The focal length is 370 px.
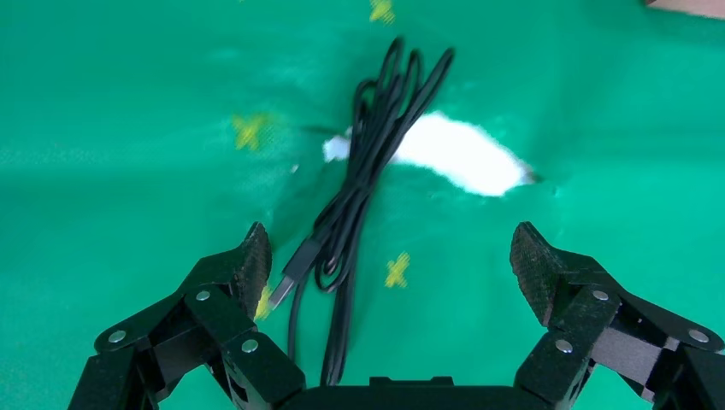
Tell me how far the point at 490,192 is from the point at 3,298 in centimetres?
22.4

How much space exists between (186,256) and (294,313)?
0.056 meters

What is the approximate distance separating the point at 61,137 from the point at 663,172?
11.77 inches

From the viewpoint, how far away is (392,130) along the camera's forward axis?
178 millimetres

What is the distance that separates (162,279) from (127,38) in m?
0.106

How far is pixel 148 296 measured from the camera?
0.546 ft

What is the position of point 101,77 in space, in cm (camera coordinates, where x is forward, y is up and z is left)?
(15.9, 5.7, 11.3)

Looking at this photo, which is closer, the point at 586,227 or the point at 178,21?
the point at 178,21

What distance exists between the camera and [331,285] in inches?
6.95

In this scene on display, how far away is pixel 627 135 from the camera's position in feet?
0.663

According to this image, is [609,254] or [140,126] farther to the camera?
[609,254]

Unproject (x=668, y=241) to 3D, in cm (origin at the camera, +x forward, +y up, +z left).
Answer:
(21.6, -1.9, -17.7)

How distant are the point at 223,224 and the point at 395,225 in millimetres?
82

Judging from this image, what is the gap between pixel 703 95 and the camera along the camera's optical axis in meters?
0.210

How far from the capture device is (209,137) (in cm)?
16.7

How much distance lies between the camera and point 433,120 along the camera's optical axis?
0.185 metres

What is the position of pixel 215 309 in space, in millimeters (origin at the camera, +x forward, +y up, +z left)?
(95, -26, 38)

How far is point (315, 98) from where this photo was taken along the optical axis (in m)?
0.176

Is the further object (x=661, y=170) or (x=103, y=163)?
(x=661, y=170)

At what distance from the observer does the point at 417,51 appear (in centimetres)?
18.2

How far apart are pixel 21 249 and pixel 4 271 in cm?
1.1
